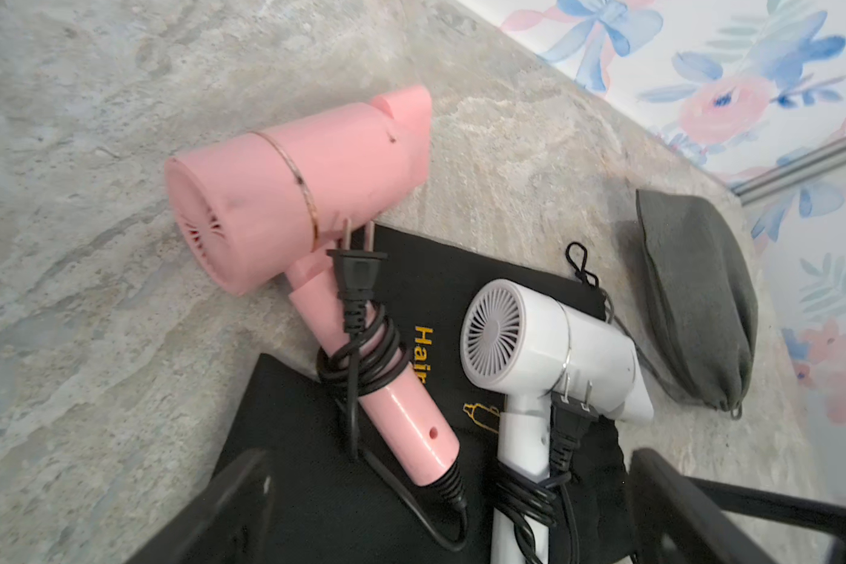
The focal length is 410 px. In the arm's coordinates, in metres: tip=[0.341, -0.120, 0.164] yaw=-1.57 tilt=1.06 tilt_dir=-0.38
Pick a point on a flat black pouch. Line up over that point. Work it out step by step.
Flat black pouch: pixel (294, 495)
Going straight down, the gripper lands at: (290, 463)
Offset right in the image ~ 0.004 m
Offset up in the image ~ -0.013 m
Image right, in the arm's axes = (cos(yaw), sin(yaw)) = (cos(-1.57), sin(-1.57)) = (0.001, -1.000)
Image up, in the arm's axes = (-sin(yaw), cos(yaw)) = (1.000, 0.001)
Move = offset right * image right + offset up * image up = 0.004 * (0.001, -1.000) + (-0.013) * (1.000, 0.001) = (-0.013, -0.004) m
Target = tip + move = (0.341, -0.120) + (-0.013, -0.004) = (0.328, -0.124) m
Distance to move = sqrt((-0.013)**2 + (-0.004)**2) = 0.014 m
Lined up to begin with (within 0.02 m)? 0.014 < 0.02, so yes
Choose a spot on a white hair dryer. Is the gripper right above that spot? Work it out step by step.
White hair dryer: pixel (551, 349)
Going straight down, the gripper lands at: (290, 463)
Offset right in the image ~ 0.131 m
Offset up in the image ~ 0.057 m
Image right, in the arm's axes = (cos(yaw), sin(yaw)) = (cos(-1.57), sin(-1.57)) = (0.001, -1.000)
Image up, in the arm's axes = (-sin(yaw), cos(yaw)) = (1.000, 0.001)
Move = offset right * image right + offset up * image up = 0.131 * (0.001, -1.000) + 0.057 * (1.000, 0.001) = (0.057, -0.131) m
Target = tip + move = (0.341, -0.120) + (0.057, -0.131) = (0.398, -0.251) m
Distance to move = sqrt(0.057**2 + (-0.131)**2) = 0.143 m
Lined up (within 0.02 m)? 0.143 >= 0.02, so no
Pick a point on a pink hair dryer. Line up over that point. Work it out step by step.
Pink hair dryer: pixel (294, 187)
Going straight down, the gripper lands at: (290, 463)
Offset right in the image ~ -0.033 m
Offset up in the image ~ 0.107 m
Image right, in the arm's axes = (cos(yaw), sin(yaw)) = (cos(-1.57), sin(-1.57)) = (0.001, -1.000)
Image up, in the arm's axes = (-sin(yaw), cos(yaw)) = (1.000, 0.001)
Move = offset right * image right + offset up * image up = -0.033 * (0.001, -1.000) + 0.107 * (1.000, 0.001) = (0.107, 0.033) m
Target = tip + move = (0.341, -0.120) + (0.107, 0.033) = (0.448, -0.087) m
Distance to move = sqrt(0.107**2 + 0.033**2) = 0.112 m
Lined up to begin with (within 0.02 m)? 0.112 >= 0.02, so no
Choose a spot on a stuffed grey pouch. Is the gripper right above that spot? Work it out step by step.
Stuffed grey pouch: pixel (697, 293)
Going straight down, the gripper lands at: (290, 463)
Offset right in the image ~ 0.369 m
Offset up in the image ~ 0.142 m
Image right, in the arm's axes = (cos(yaw), sin(yaw)) = (cos(-1.57), sin(-1.57)) = (0.001, -1.000)
Image up, in the arm's axes = (-sin(yaw), cos(yaw)) = (1.000, 0.001)
Move = offset right * image right + offset up * image up = 0.369 * (0.001, -1.000) + 0.142 * (1.000, 0.001) = (0.142, -0.369) m
Target = tip + move = (0.341, -0.120) + (0.142, -0.369) = (0.483, -0.489) m
Distance to move = sqrt(0.142**2 + (-0.369)**2) = 0.395 m
Lined up (within 0.02 m)? 0.395 >= 0.02, so no
